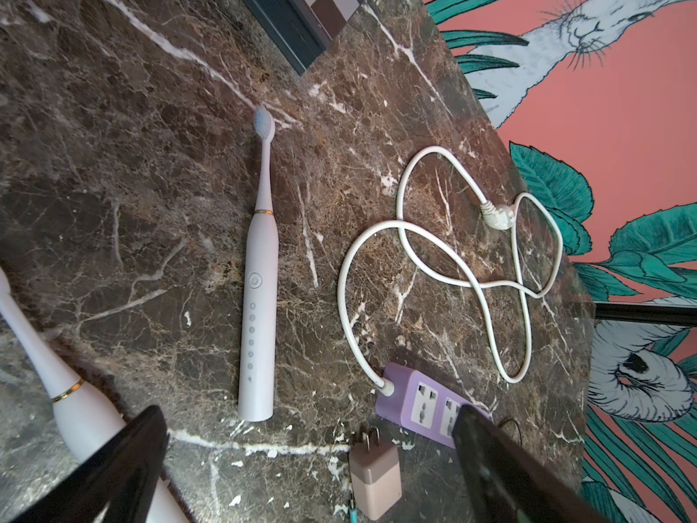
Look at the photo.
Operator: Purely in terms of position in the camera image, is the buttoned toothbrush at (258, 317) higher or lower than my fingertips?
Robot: higher
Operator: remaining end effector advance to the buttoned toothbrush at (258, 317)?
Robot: 10.1cm
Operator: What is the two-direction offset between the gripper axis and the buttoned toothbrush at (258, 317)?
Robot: left 3.4cm, down 4.1cm
